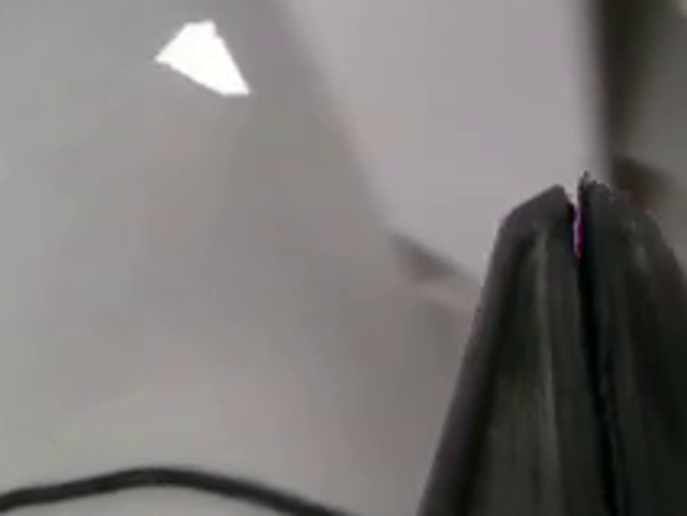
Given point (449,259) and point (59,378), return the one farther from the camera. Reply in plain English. It would be point (59,378).
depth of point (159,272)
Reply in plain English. Its depth is about 4.4 feet.
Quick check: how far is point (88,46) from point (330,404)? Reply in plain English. approx 2.2 feet
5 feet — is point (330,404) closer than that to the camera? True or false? true
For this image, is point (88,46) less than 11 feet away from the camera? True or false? true
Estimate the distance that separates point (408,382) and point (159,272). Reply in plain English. Straight line: 1.2 feet.
